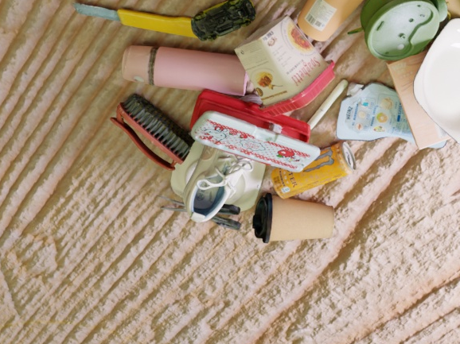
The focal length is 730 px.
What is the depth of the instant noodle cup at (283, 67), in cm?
114.2
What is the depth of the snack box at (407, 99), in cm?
119.2
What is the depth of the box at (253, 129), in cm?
115.9
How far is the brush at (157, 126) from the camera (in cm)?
124.9
